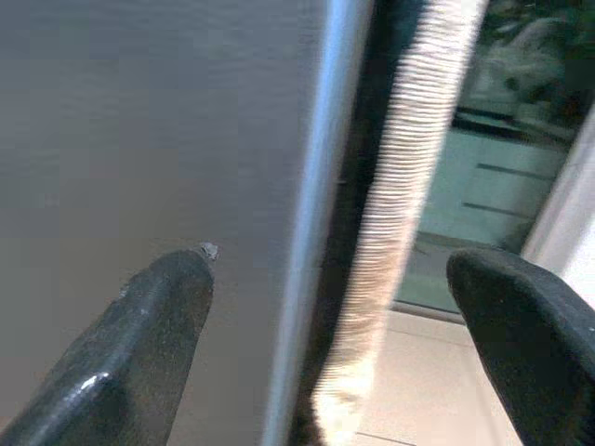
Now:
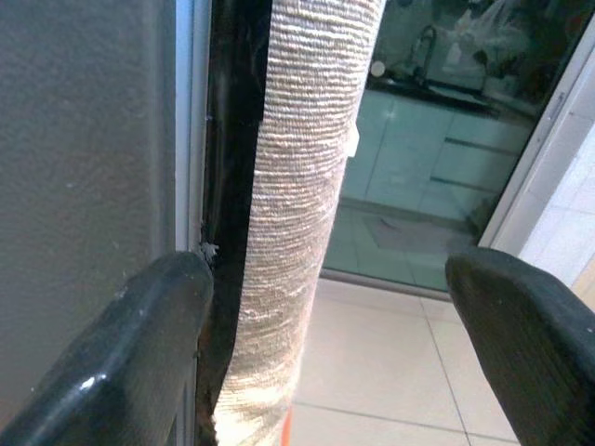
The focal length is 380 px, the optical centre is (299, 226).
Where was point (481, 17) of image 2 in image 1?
[511, 44]
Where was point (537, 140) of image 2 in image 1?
[572, 165]
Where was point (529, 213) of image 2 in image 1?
[566, 237]
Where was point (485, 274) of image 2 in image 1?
on the gripper
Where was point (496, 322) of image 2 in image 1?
on the gripper
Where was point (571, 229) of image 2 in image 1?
out of view
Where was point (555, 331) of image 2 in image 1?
on the gripper
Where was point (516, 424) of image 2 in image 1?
on the gripper
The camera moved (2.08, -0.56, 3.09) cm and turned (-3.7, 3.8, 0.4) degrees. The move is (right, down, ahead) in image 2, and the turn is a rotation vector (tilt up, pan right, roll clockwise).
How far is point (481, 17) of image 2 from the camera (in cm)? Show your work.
Match in image 1: (511, 44)
Lens distortion: small
With the camera's turn undone = (511, 44) rotated by (3.7, -3.8, -0.4) degrees = (484, 18)
Shift in x = 484 − 481 = 3 px, too small to triangulate
Estimated depth ≈ 99.0 cm
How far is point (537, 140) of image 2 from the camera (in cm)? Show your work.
Match in image 1: (572, 165)
Lens distortion: small
With the camera's turn undone = (572, 165) rotated by (3.7, -3.8, -0.4) degrees = (538, 141)
Shift in x = 538 − 537 = 1 px, too small to triangulate
Estimated depth ≈ 99.4 cm
